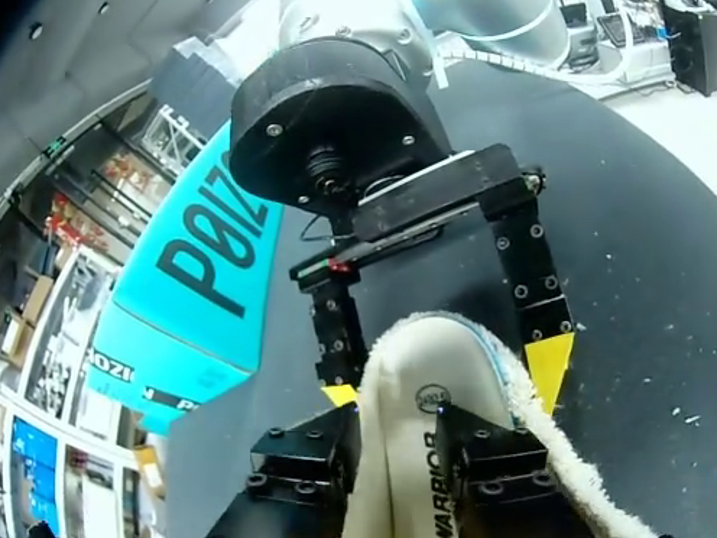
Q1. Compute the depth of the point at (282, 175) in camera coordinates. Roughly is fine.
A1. From the viewpoint of this photo, the point at (282, 175) is 11 centimeters away.

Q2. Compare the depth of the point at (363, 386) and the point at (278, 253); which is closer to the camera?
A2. Between the point at (363, 386) and the point at (278, 253), the one more in the foreground is the point at (363, 386).

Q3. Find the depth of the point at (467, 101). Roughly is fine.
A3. The camera is separated from the point at (467, 101) by 31 centimeters.

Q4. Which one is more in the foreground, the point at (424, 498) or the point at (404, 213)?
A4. Looking at the point at (424, 498) and the point at (404, 213), the camera sits closer to the point at (424, 498).

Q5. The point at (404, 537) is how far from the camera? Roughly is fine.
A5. The estimated depth of the point at (404, 537) from the camera is 8 centimeters.

